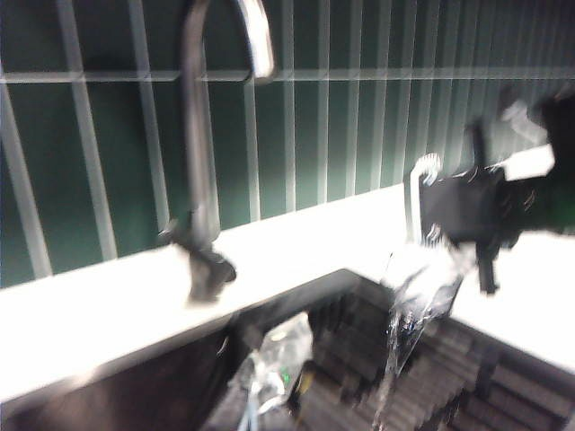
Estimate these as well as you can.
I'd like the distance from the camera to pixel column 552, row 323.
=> approx. 20.3 in
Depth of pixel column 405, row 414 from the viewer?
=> approx. 18.1 in
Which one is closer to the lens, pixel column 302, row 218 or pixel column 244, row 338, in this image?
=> pixel column 244, row 338
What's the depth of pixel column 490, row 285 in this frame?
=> approx. 15.1 in
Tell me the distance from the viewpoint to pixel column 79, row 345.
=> approx. 18.2 in
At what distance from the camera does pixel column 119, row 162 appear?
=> approx. 20.2 in
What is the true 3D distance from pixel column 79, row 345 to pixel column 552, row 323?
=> approx. 22.4 in
